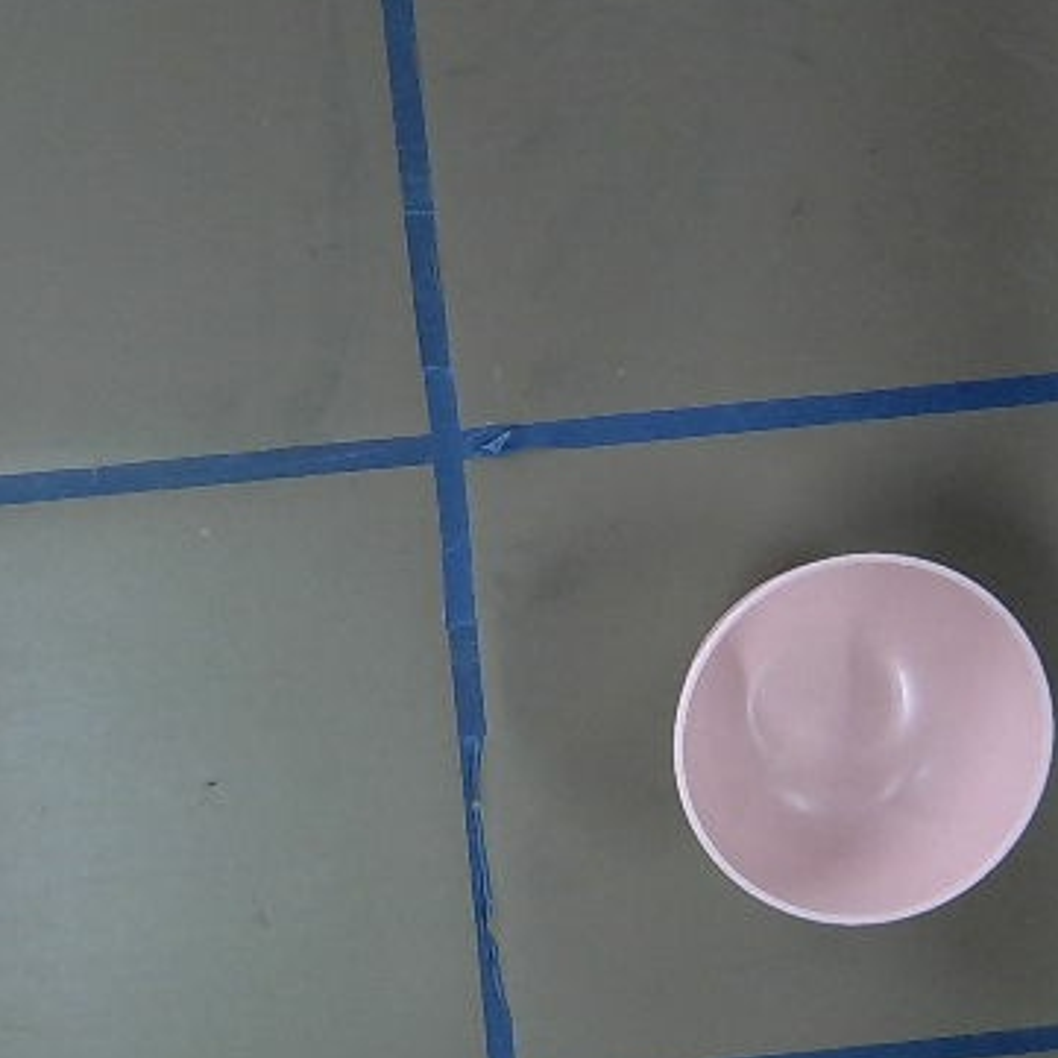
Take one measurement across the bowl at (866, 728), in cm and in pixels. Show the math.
Real size ≈ 11.8 cm
Edges: (864, 555), (864, 921)
Size in pixels = 921 − 555 = 366 px
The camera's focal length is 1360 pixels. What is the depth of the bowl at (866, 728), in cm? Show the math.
Distance = focal length × real size ÷ size in pixels = 1360 × 11.8 ÷ 366 = 43.8 cm
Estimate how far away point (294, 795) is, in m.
0.478
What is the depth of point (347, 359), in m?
0.451
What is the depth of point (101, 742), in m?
0.472
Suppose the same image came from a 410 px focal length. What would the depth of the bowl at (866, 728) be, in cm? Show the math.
Distance = focal length × real size ÷ size in pixels = 410 × 11.8 ÷ 366 = 13.2 cm
